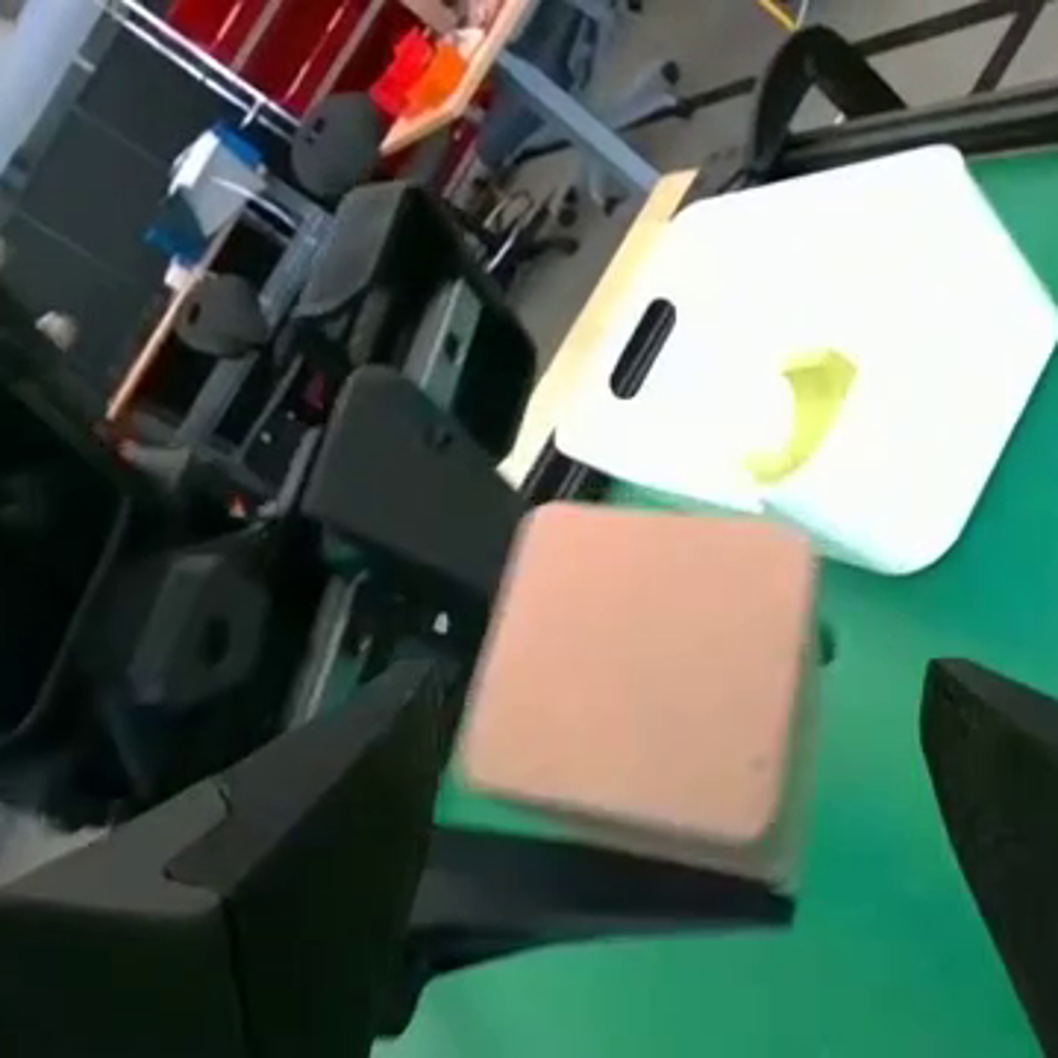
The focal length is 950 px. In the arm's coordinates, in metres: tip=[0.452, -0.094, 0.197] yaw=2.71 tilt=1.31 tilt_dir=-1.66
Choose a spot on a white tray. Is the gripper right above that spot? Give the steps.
White tray: pixel (906, 324)
Going straight down, the gripper lands at: (676, 693)
Offset right in the image ≈ -0.005 m, ignoring height (the point only appears right of the landing spot because of the viewpoint)
Offset up in the image ≈ 0.211 m
Image right, in the arm's axes = (cos(yaw), sin(yaw)) = (cos(2.71), sin(2.71)) = (-0.908, 0.418)
Image up, in the arm's axes = (-sin(yaw), cos(yaw)) = (-0.418, -0.908)
Move = offset right · image right + offset up · image up = -0.005 · (-0.908, 0.418) + 0.211 · (-0.418, -0.908) = (-0.084, -0.194) m
New position = tip + move = (0.452, -0.094) + (-0.084, -0.194) = (0.368, -0.288) m
Distance to move = √((-0.084)² + (-0.194)²) = 0.211 m
Lined up (within 0.02 m)? 0.211 ≥ 0.02, so no
